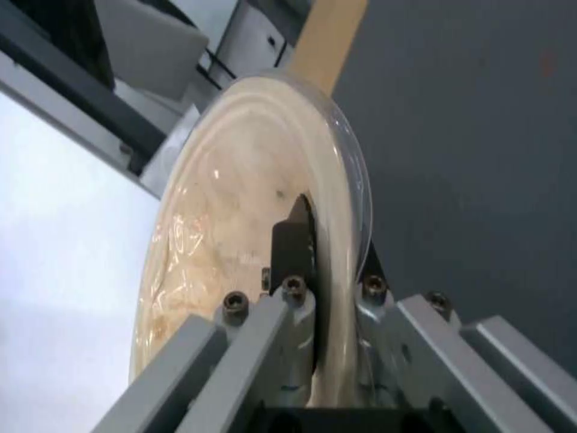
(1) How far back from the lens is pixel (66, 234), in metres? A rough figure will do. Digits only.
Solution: 0.54
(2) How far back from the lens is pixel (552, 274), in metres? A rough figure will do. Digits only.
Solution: 0.15
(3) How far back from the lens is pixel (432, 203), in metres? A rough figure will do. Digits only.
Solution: 0.22
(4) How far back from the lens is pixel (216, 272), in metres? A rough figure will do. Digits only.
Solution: 0.18
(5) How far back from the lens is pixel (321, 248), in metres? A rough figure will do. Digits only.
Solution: 0.12
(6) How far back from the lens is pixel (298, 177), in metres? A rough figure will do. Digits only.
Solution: 0.15
